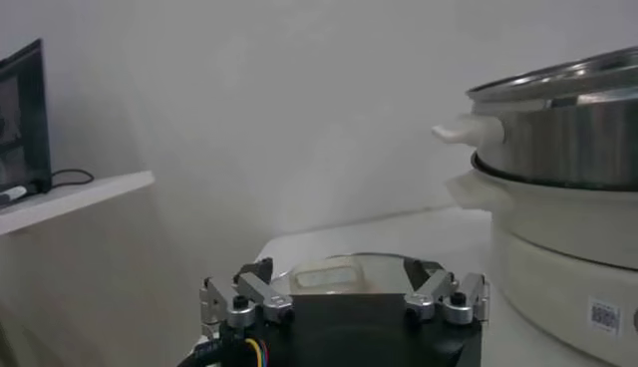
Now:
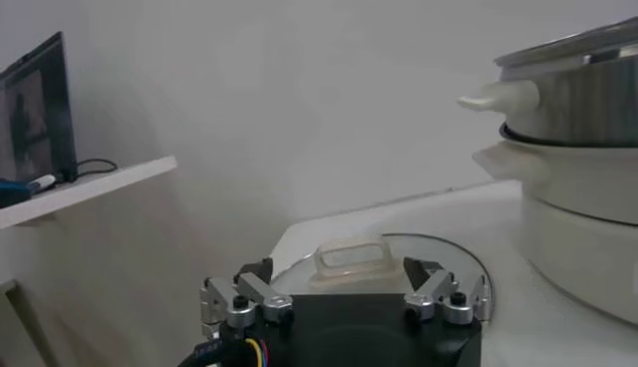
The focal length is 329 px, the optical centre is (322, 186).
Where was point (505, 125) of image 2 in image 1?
[476, 154]
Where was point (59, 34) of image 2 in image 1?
[38, 41]
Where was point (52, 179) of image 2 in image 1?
[23, 190]
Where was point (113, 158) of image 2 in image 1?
[89, 168]
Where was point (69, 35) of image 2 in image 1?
[49, 42]
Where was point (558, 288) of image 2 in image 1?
[524, 315]
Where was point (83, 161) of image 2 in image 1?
[58, 171]
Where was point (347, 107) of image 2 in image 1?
[329, 125]
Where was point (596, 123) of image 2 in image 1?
[555, 163]
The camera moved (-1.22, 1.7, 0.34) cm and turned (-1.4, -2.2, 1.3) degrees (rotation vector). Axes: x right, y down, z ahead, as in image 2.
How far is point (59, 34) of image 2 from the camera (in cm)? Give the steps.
In image 1: (38, 41)
Lens distortion: small
With the camera's turn undone = (38, 41) rotated by (1.4, 2.2, -1.3) degrees = (53, 42)
Disparity in y = 42 - 34 = 8 px, too small to triangulate
Depth ≈ 58.9 cm
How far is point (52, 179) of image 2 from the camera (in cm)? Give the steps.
In image 1: (23, 190)
Lens distortion: small
With the camera's turn undone = (23, 190) rotated by (1.4, 2.2, -1.3) degrees = (45, 188)
Disparity in y = 188 - 179 = 9 px, too small to triangulate
Depth ≈ 47.9 cm
